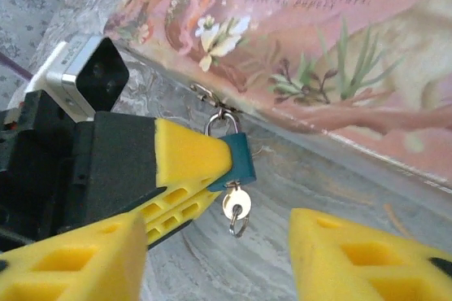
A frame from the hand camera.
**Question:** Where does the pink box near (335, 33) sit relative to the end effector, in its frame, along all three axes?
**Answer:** 1.7 inches right, then 1.8 inches up, then 1.9 inches forward

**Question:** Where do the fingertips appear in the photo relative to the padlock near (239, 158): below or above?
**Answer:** below

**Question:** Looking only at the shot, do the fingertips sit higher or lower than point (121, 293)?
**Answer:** higher

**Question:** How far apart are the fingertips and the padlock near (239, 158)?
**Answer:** 2.6 inches

